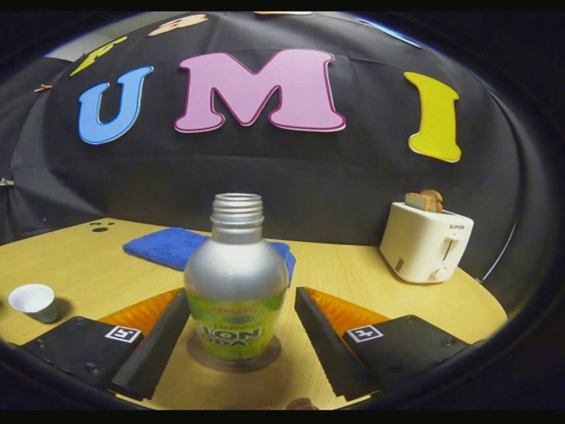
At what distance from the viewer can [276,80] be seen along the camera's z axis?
1.145ft

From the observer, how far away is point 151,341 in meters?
0.059

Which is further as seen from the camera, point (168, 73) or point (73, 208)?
point (73, 208)

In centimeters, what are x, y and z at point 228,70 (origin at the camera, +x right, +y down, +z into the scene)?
(-9.8, -35.2, 33.7)

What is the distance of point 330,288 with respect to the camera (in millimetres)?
313

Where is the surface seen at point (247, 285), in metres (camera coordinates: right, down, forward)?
(-0.019, 0.047, 0.109)

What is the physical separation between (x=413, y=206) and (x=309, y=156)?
255 mm

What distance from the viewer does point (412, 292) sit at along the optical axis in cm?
28.8

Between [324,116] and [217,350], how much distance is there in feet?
1.493

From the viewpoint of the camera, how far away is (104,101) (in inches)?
12.95

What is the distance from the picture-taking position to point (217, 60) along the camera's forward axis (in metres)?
0.325

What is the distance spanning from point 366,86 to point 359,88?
0.018 m

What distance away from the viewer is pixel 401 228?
0.384m

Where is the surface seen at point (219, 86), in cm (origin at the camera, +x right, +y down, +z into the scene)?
(-11.9, -30.8, 35.3)

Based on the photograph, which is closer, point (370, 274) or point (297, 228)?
point (370, 274)

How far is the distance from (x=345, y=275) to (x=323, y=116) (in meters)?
0.354

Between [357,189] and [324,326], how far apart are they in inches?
15.63

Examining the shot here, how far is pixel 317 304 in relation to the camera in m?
0.120

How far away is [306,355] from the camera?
168mm

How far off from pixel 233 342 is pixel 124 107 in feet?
1.962

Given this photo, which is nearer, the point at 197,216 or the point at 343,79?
the point at 343,79
